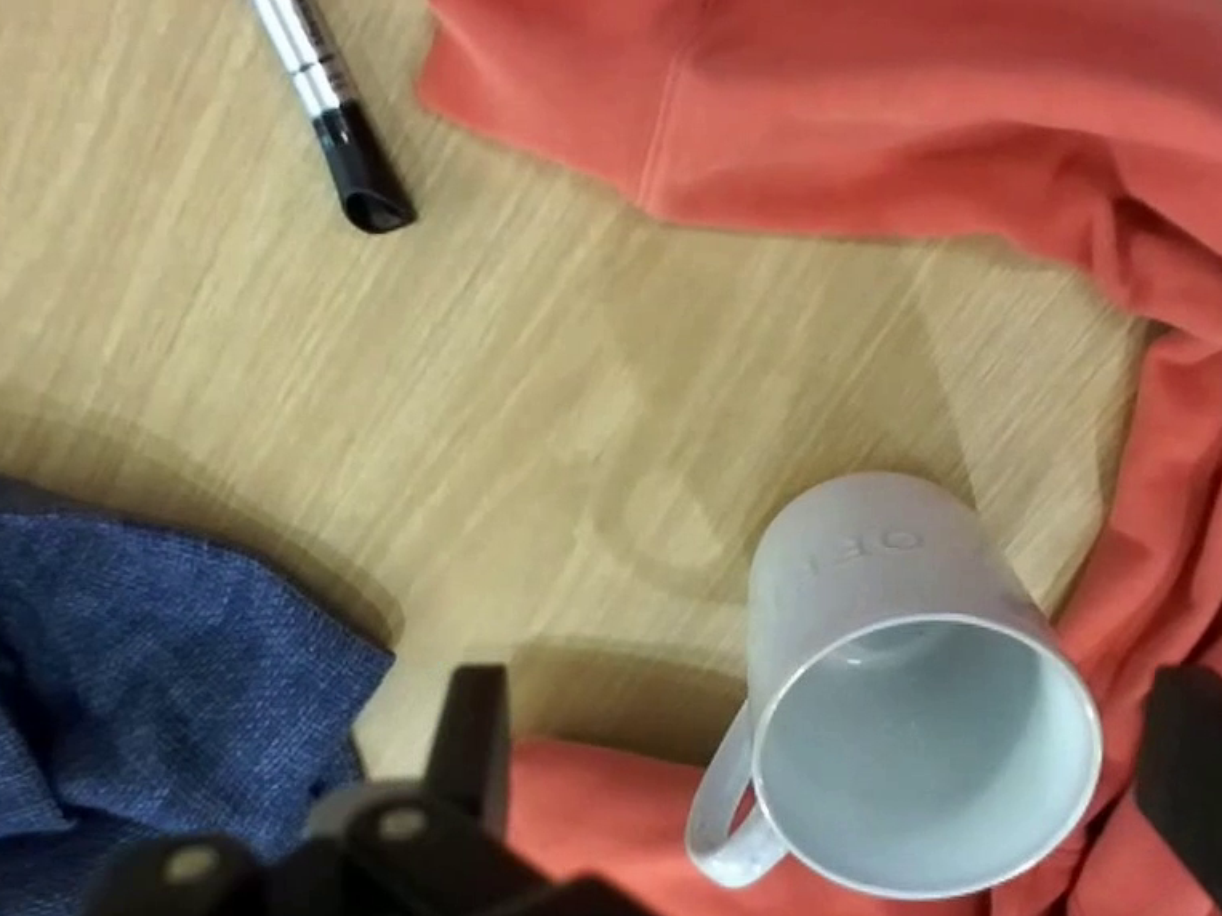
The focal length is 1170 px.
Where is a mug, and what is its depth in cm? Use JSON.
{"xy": [857, 590], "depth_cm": 30.8}
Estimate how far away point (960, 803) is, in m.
0.339
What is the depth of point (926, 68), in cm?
31.8
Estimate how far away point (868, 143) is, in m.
0.340
